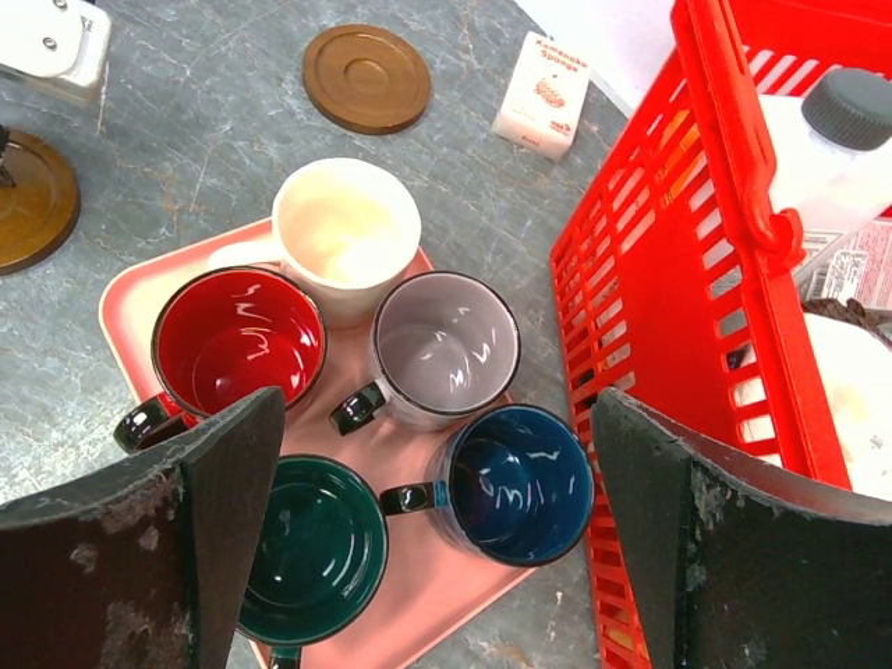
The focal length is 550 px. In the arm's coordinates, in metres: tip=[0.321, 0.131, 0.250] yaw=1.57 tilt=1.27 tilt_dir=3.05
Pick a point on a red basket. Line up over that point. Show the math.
Red basket: at (627, 279)
Where the gripper would land: (364, 471)
Gap right in the image ≈ 0.147 m
Gap up in the image ≈ 0.108 m
Image right, in the arm's axes = (cos(yaw), sin(yaw)) = (cos(1.57), sin(1.57)) = (0.001, 1.000)
Image up, in the arm's axes = (-sin(yaw), cos(yaw)) = (-1.000, 0.001)
Move = gap right * image right + gap up * image up = 0.147 * (0.001, 1.000) + 0.108 * (-1.000, 0.001) = (-0.108, 0.147) m
Goal = tip + move = (0.321, 0.131) + (-0.108, 0.147) = (0.213, 0.278) m
Length of the move = sqrt((-0.108)^2 + 0.147^2) = 0.182 m
Lined up before moving (within 0.02 m)? 0.182 >= 0.02, so no
